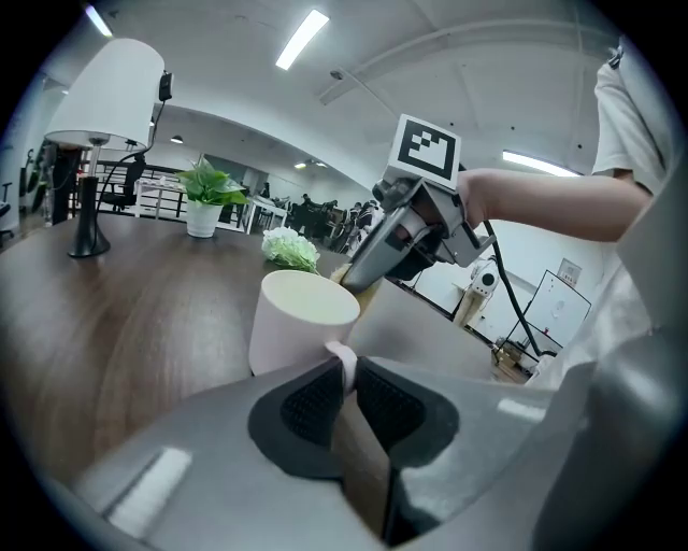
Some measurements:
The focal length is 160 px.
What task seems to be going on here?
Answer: Someone is using hand-held grippers to handle a cup on a table.
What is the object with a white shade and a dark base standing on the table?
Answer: A table lamp
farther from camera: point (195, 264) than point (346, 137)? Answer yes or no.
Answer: no
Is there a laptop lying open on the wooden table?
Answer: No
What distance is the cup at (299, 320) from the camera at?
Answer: That's 106mm.
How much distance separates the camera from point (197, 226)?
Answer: 336mm.
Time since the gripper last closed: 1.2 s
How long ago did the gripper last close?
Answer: The gripper last closed 1.2 seconds ago.
